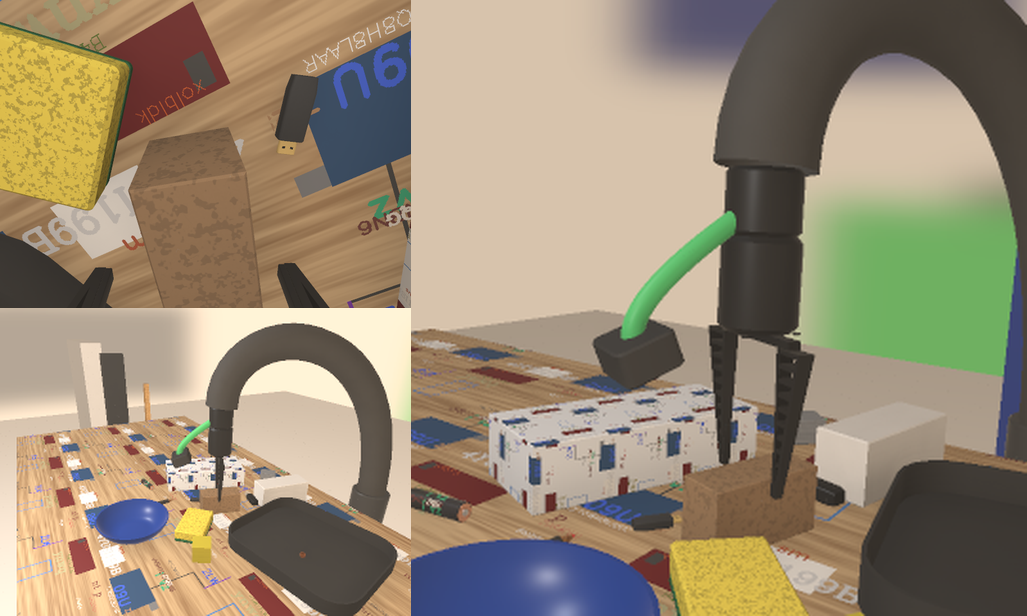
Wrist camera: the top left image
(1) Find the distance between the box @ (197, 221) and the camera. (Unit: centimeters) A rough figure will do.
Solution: 9cm
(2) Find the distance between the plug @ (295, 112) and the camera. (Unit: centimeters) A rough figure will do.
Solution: 12cm
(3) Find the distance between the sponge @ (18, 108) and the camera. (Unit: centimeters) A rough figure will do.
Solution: 10cm
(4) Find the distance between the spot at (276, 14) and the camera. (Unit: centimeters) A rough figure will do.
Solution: 11cm
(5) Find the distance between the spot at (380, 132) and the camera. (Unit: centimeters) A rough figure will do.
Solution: 13cm
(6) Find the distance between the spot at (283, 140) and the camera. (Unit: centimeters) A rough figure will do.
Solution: 13cm
